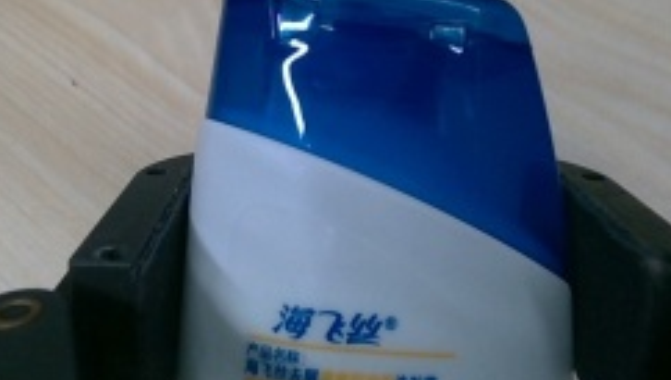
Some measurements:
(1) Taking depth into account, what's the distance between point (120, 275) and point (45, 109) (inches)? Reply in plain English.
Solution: Somewhere around 4.8in.
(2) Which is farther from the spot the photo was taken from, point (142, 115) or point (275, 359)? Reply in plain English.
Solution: Point (142, 115), by depth.
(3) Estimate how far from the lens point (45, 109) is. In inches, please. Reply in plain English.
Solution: 6.6in, roughly.
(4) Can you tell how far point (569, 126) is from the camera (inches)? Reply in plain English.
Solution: I'd estimate 6.4in.
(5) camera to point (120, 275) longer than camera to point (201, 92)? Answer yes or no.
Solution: no
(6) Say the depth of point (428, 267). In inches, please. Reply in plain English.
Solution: 2.8in.
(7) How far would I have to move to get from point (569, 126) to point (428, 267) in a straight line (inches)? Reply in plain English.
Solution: Approximately 4.3in.
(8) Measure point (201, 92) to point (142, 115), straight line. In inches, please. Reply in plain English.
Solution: Around 0.7in, point to point.
